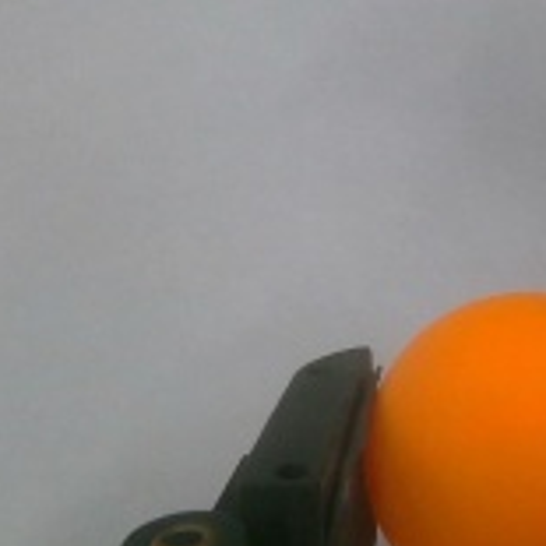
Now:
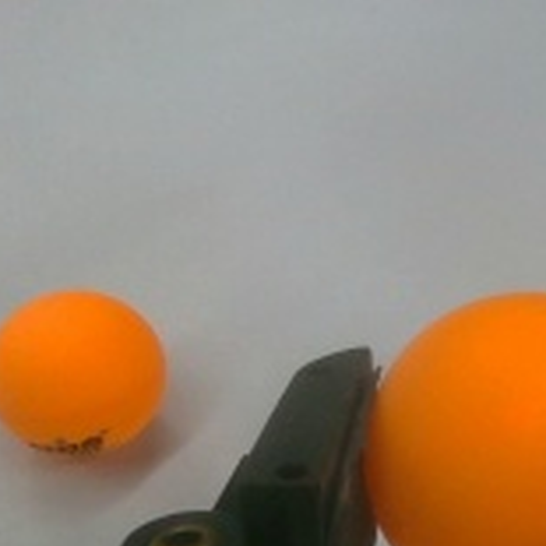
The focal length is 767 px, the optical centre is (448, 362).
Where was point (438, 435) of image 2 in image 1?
moved
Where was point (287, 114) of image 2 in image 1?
out of view
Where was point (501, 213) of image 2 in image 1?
[97, 76]
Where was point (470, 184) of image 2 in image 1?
[43, 43]
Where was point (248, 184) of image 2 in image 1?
out of view
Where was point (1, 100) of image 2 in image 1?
out of view
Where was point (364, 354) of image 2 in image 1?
on the gripper
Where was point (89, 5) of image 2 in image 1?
out of view
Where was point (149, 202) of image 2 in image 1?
out of view
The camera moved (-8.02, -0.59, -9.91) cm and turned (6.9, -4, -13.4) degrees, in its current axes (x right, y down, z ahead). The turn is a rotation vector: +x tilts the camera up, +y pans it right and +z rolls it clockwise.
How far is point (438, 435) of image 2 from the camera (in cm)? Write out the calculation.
In image 1: it moved, so can't triangulate
Depth by eye ≈ 7.3 cm
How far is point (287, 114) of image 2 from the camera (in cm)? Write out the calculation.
In image 1: out of view, so can't triangulate
Depth by eye ≈ 30.4 cm
